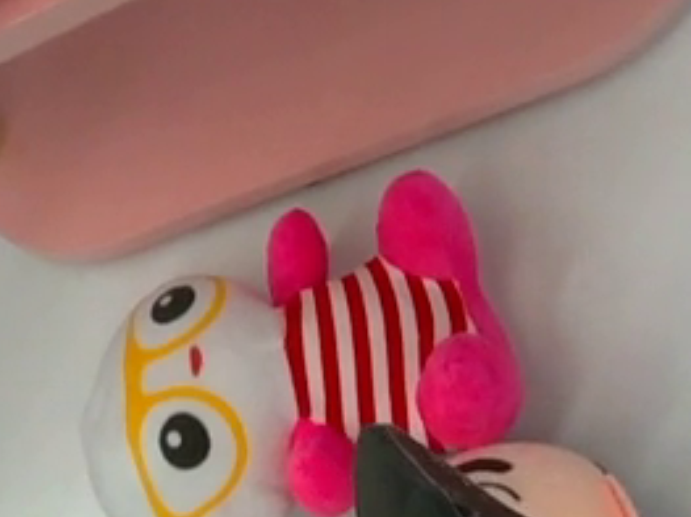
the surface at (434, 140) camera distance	49.3 cm
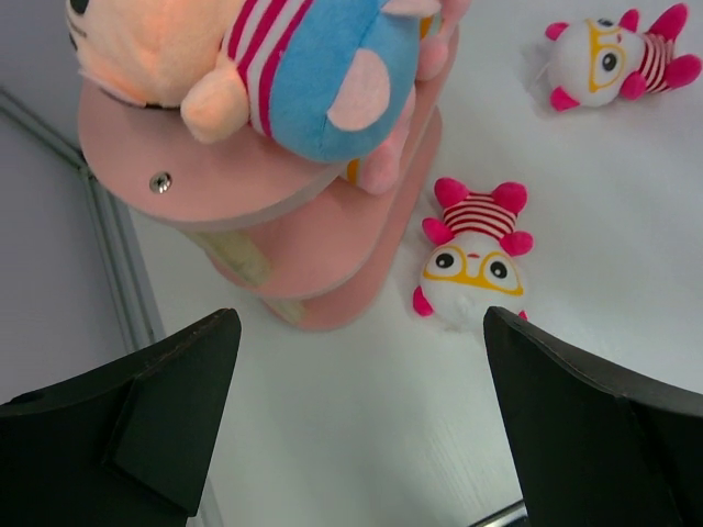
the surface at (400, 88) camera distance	19.1 cm
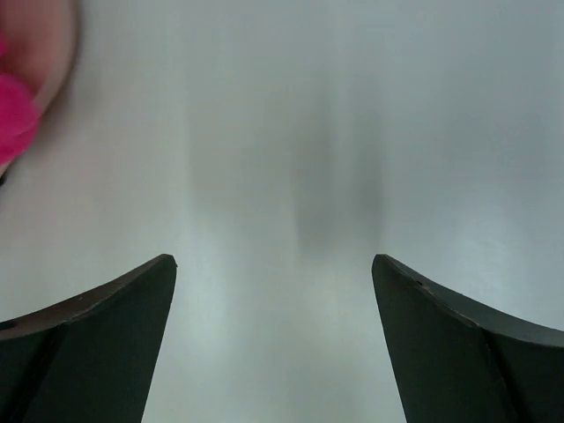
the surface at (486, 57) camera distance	22.7 cm
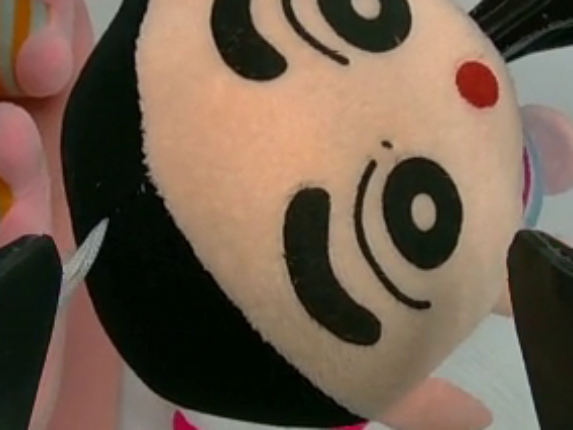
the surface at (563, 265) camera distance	12.3 cm
